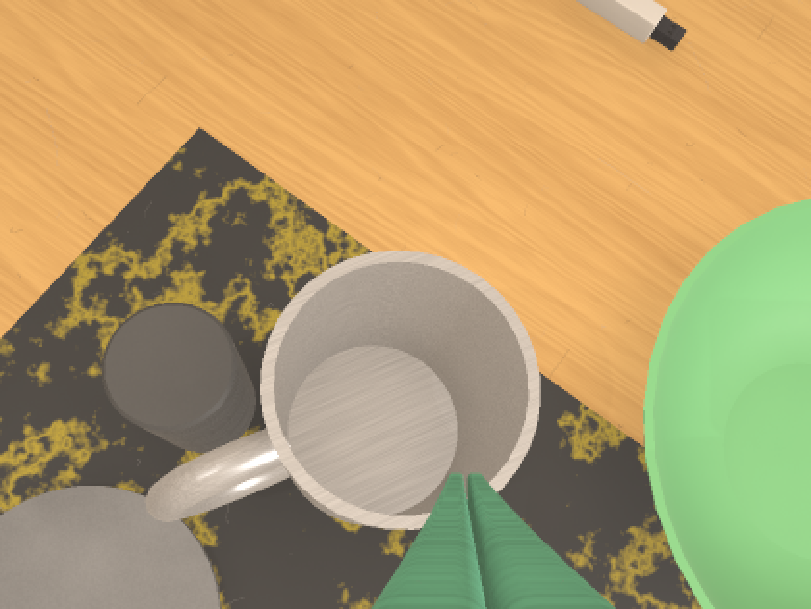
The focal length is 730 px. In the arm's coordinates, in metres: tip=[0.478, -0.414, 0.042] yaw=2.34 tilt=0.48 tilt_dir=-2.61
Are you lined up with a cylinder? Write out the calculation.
Cylinder: pixel (180, 376)
Spot straight below the gripper: (391, 505)
Offset right in the picture ≈ -0.063 m
Offset up in the picture ≈ 0.032 m
Picture right, in the arm's axes = (cos(yaw), sin(yaw)) = (cos(2.34), sin(2.34)) = (-0.696, 0.718)
Picture up, in the arm's axes = (-sin(yaw), cos(yaw)) = (-0.718, -0.696)
Move = offset right × picture right + offset up × picture up = -0.063 × (-0.696, 0.718) + 0.032 × (-0.718, -0.696) = (0.021, -0.068) m
Goal = tip + move = (0.478, -0.414) + (0.021, -0.068) = (0.499, -0.482) m
Length of the move = √(0.021² + (-0.068)²) = 0.071 m
Lined up (within 0.02 m)? 0.071 ≥ 0.02, so no
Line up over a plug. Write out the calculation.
Plug: pixel (625, 6)
Spot straight below the gripper: (391, 505)
Offset right in the picture ≈ 0.096 m
Offset up in the picture ≈ 0.205 m
Picture right, in the arm's axes = (cos(yaw), sin(yaw)) = (cos(2.34), sin(2.34)) = (-0.696, 0.718)
Picture up, in the arm's axes = (-sin(yaw), cos(yaw)) = (-0.718, -0.696)
Move = offset right × picture right + offset up × picture up = 0.096 × (-0.696, 0.718) + 0.205 × (-0.718, -0.696) = (-0.214, -0.074) m
Goal = tip + move = (0.478, -0.414) + (-0.214, -0.074) = (0.264, -0.488) m
Length of the move = √((-0.214)² + (-0.074)²) = 0.226 m
Lined up before moving (within 0.02 m)? 0.226 ≥ 0.02, so no
